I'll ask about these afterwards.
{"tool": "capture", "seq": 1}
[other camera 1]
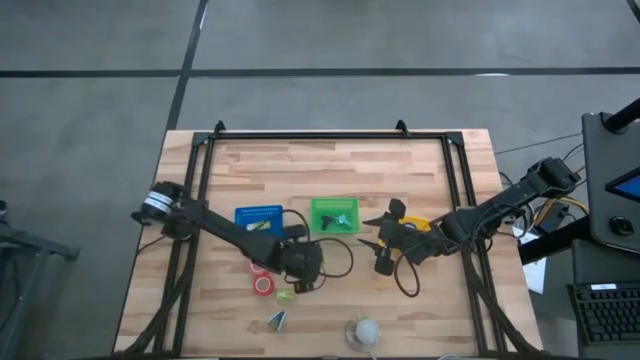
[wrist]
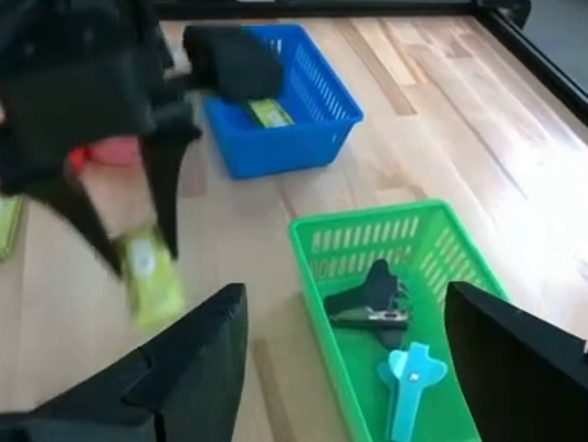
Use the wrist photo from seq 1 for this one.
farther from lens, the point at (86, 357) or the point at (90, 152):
point at (90, 152)
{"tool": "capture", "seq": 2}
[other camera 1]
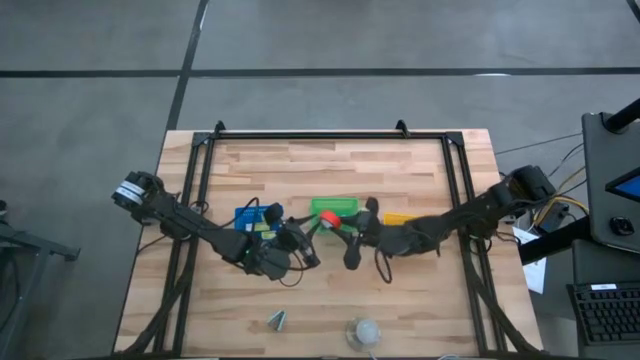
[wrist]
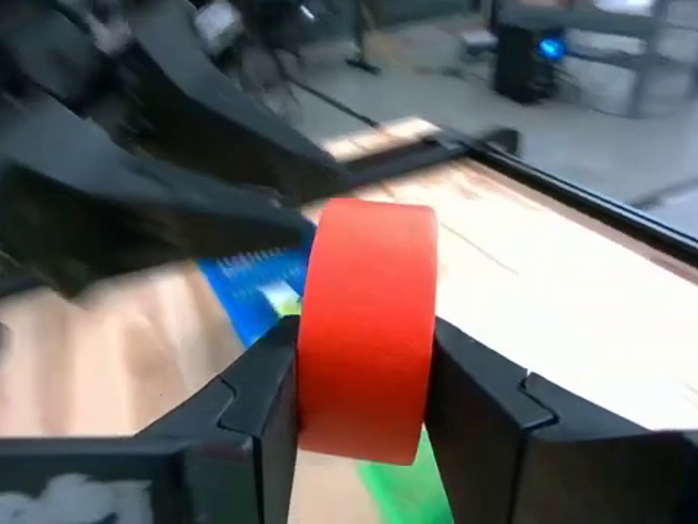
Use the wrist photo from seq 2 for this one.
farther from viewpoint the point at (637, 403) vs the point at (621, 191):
point at (621, 191)
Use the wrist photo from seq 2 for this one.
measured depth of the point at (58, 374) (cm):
38.6
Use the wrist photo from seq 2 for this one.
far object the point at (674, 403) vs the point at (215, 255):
point at (674, 403)
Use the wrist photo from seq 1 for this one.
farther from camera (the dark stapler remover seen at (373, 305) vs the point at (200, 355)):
dark stapler remover seen at (373, 305)
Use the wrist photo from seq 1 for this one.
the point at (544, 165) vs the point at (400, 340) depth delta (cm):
15.4
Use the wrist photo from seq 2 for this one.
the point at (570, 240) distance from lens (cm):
49.6
